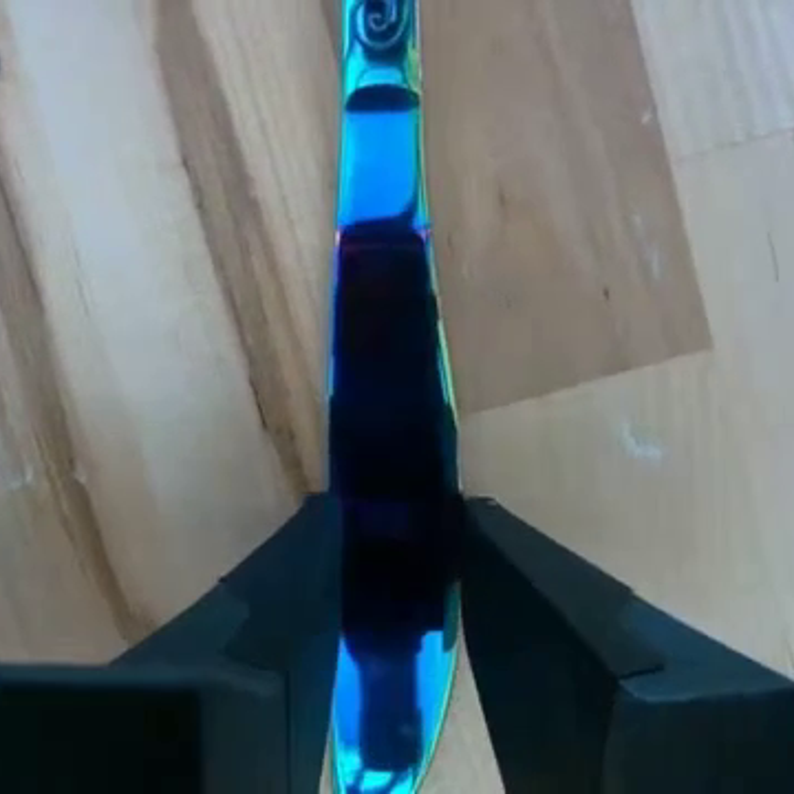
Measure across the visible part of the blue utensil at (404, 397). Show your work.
Real size: about 1.6 cm
Edges: (329, 397), (448, 397)
Apparent size = 448 - 329 = 119 px
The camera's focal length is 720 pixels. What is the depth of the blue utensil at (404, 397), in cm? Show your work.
Distance = focal length * real size / apparent size = 720 * 1.6 / 119 = 9.7 cm
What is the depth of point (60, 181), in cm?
9.7
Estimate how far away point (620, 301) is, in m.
0.10
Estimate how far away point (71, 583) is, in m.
0.11
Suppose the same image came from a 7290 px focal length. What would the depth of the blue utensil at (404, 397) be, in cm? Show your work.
Distance = focal length * real size / apparent size = 7290 * 1.6 / 119 = 98.0 cm
